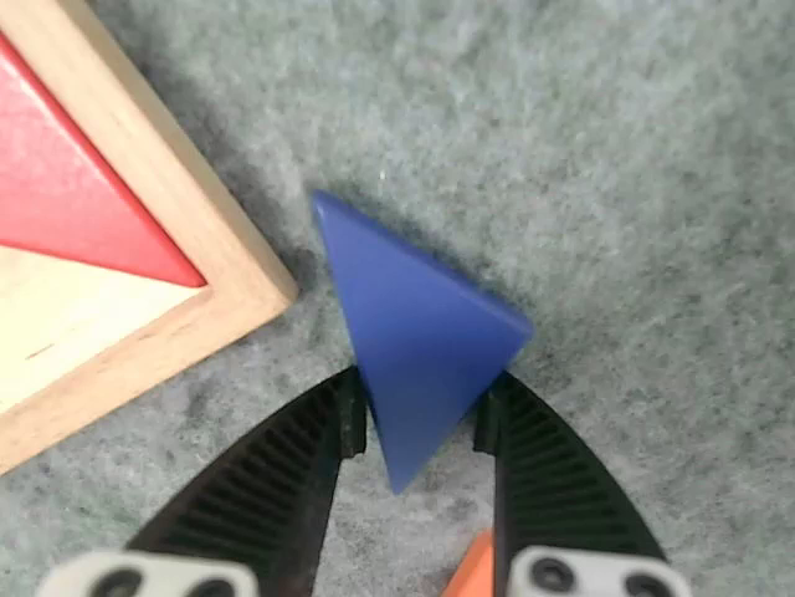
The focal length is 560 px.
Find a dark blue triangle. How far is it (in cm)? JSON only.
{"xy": [416, 325], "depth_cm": 10.2}
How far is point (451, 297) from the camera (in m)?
0.099
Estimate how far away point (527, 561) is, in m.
0.074
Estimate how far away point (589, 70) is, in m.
0.094
